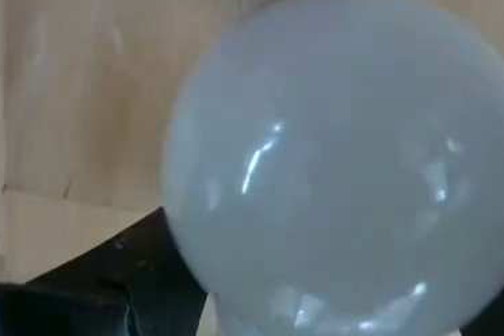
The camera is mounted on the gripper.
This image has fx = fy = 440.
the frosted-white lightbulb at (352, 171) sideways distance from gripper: 0.3 centimetres right
